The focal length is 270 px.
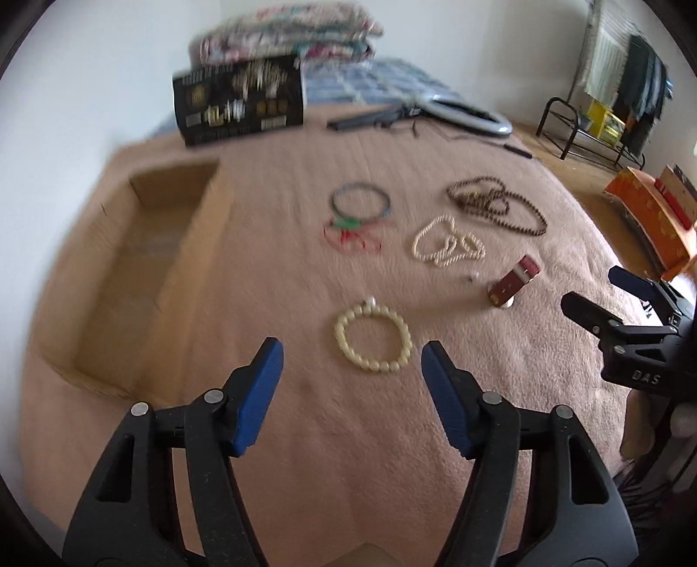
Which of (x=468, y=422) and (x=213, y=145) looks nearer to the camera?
(x=468, y=422)

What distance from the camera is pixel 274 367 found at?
0.102 meters

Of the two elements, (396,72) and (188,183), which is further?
(396,72)

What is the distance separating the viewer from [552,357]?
7.71 inches

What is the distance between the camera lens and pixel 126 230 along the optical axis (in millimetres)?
259

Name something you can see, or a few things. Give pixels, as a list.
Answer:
- cream bead bracelet [373,337]

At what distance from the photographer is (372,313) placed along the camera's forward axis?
0.725 feet

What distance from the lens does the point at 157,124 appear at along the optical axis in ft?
1.838

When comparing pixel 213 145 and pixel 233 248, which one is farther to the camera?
pixel 213 145

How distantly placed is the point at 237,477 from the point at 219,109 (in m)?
0.505

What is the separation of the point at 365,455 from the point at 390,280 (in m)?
0.150

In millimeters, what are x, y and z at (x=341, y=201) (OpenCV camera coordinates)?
(-10, -85, 305)

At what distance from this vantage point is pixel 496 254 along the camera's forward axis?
0.874 feet

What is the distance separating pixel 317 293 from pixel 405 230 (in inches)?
4.66

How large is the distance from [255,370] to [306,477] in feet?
0.393

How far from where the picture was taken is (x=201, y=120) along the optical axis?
360 millimetres

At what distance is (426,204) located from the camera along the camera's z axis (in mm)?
309

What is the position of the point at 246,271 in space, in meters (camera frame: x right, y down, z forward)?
(-0.097, -0.004, 0.242)
